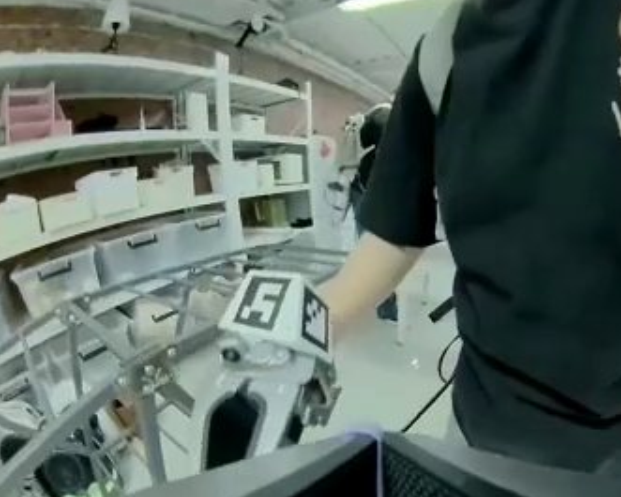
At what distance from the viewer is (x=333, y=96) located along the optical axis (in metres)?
4.01

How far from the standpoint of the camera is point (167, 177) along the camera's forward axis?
74.64 inches

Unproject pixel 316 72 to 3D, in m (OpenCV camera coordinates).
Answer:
(-0.003, -2.278, 3.489)

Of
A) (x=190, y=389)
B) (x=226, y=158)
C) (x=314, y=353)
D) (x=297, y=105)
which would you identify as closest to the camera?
(x=314, y=353)

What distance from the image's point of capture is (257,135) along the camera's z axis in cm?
222.1

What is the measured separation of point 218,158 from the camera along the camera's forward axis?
6.624ft

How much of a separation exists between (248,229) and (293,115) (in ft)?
5.01

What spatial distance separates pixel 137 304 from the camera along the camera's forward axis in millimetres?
1601

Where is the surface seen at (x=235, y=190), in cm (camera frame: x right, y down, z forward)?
(-54.6, -42.5, 210.4)

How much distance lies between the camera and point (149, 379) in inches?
12.76

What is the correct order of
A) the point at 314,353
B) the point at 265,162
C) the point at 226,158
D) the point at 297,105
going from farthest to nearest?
the point at 297,105 > the point at 265,162 > the point at 226,158 > the point at 314,353

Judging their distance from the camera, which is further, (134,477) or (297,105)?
(297,105)

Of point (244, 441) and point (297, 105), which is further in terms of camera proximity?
point (297, 105)

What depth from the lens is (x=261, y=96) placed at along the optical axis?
247.7 cm

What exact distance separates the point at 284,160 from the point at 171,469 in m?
2.36

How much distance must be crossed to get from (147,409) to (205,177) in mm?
2460

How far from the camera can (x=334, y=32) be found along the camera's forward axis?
314.5 centimetres

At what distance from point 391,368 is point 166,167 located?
6.396 feet

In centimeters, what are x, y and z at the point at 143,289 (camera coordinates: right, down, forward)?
(-98.2, 21.2, 159.6)

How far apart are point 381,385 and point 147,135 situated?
191.8 centimetres

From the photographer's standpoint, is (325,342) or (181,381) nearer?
(325,342)

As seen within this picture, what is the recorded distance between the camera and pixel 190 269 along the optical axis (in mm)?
811

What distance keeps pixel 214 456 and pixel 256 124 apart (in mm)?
2345
